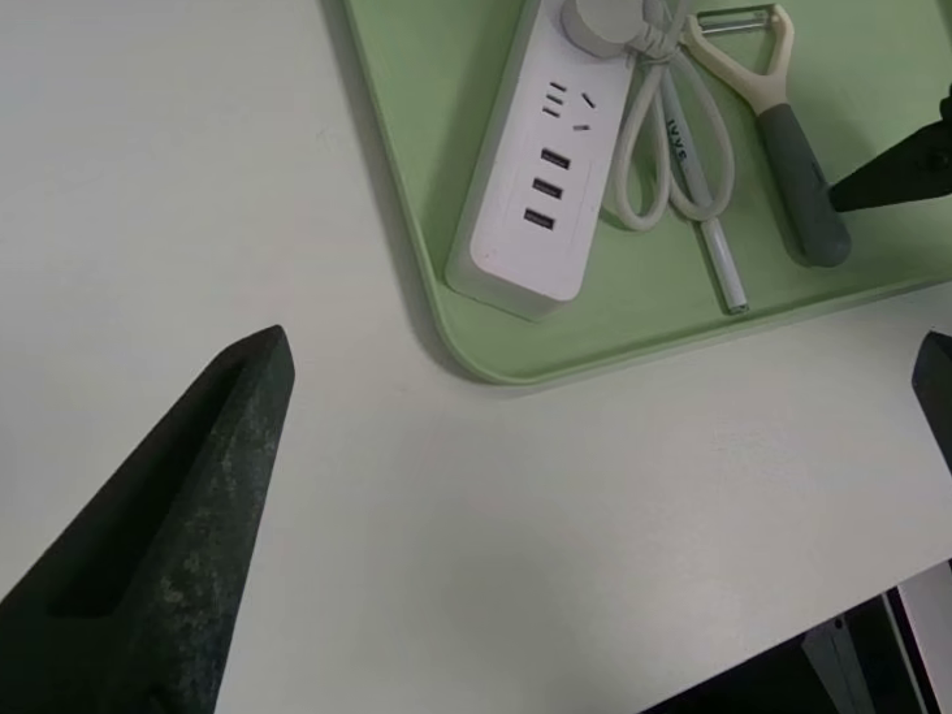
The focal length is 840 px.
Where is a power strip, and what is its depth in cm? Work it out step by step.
Pixel: (518, 264)
Endpoints: (500, 91), (618, 125)
Span in pixels = √((618 - 500)² + (125 - 91)²) = 123 px
True span ≈ 5.2 cm
Depth = focal length × true span / span in pixels = 840 × 5.2 / 123 = 35.5 cm
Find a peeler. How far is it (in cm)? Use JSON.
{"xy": [818, 225], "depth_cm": 40.8}
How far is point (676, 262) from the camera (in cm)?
39.1
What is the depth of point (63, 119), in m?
0.297
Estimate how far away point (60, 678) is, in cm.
6.6
